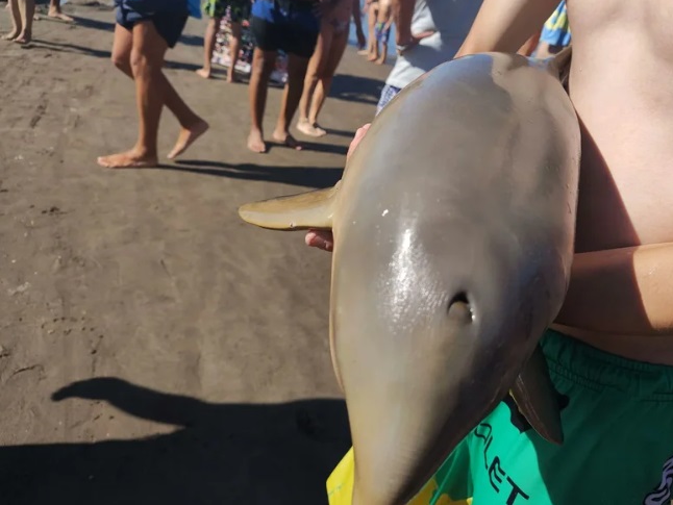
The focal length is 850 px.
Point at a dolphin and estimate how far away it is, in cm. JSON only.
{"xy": [446, 261], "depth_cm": 73.0}
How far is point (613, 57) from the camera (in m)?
0.88
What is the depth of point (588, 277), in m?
0.81
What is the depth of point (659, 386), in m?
0.87
